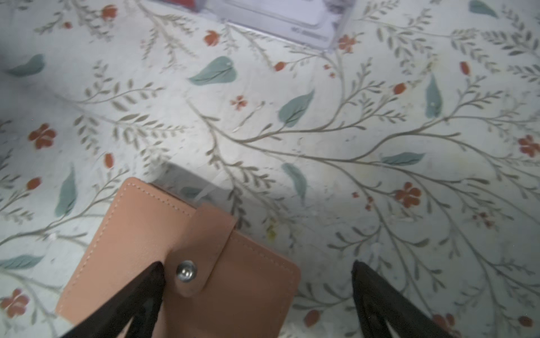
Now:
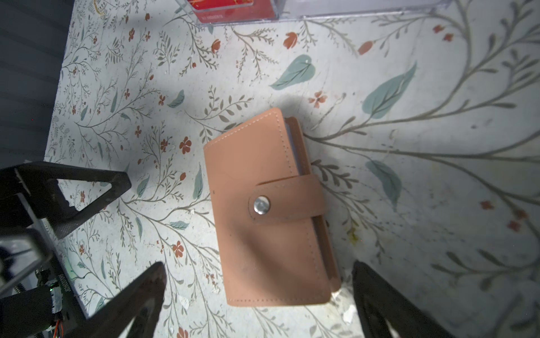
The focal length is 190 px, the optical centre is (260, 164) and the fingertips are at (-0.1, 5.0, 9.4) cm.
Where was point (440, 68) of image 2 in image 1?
[328, 96]
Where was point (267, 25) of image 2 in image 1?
[184, 13]
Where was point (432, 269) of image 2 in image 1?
[327, 248]
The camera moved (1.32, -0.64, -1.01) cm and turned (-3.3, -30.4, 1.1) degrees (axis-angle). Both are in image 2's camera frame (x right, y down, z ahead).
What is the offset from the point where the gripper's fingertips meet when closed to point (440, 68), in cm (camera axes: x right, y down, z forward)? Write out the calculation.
In image 1: (328, 96)
Lens distortion: small
Without the rotation = (328, 96) rotated by (3.3, 30.4, -1.1) degrees = (490, 44)
Disparity in x = 490 − 440 = 50 px
Pixels from centre = 490 − 260 = 230 px
Depth = (focal length × move right − pixels from centre × move ahead) / disparity = (190 × 1.32 − 230 × (-1.01)) / 50 = (250.8 − (-232.3)) / 50 = 483.1 / 50 = 9.7 cm
Right of the camera ≈ 9.2 cm
Down from the camera ≈ -4.6 cm
Offset = (right, down, depth) − fingertips = (9.2, -4.6, 9.7) − (-0.1, 5.0, 9.4) = (9.3, -9.6, 0.3) cm
Would closing now pinch that exact spot? no
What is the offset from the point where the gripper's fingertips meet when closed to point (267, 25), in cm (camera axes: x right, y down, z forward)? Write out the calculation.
In image 1: (184, 13)
Lens distortion: small
Without the rotation = (184, 13) rotated by (3.3, 30.4, -1.1) degrees = (285, 6)
Disparity in y = 6 − 25 = -19 px
Pixels from centre = 6 − 164 = -158 px
Depth = (focal length × move down − pixels from centre × move ahead) / disparity = (190 × (-0.64) − (-158) × (-1.01)) / (-19) = (-121.6 − 159.58) / (-19) = -281.18 / (-19) = 14.8 cm
Right of the camera ≈ 0.5 cm
Down from the camera ≈ -10.2 cm
Offset = (right, down, depth) − fingertips = (0.5, -10.2, 14.8) − (-0.1, 5.0, 9.4) = (0.6, -15.2, 5.4) cm
Would closing now pinch that exact spot? no
